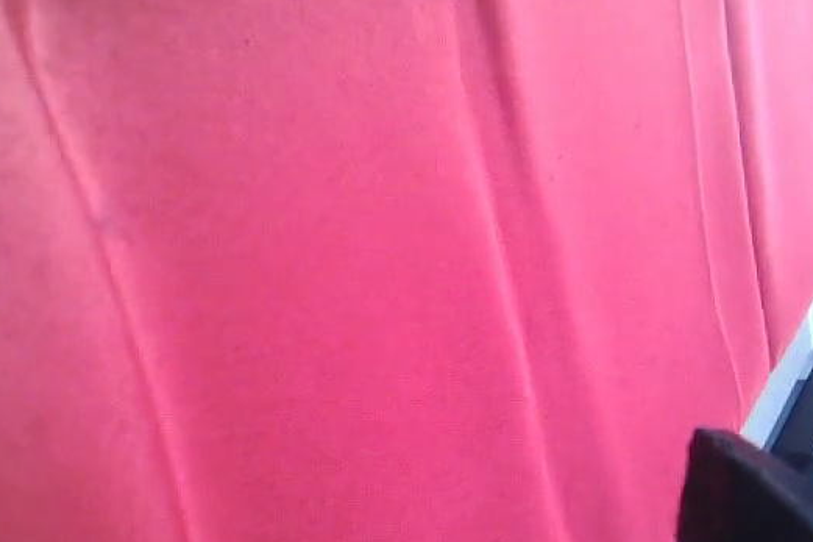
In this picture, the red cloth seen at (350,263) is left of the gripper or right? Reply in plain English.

Measured against the claw, the red cloth seen at (350,263) lies left.

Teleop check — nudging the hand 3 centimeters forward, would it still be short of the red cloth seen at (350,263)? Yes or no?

Yes.

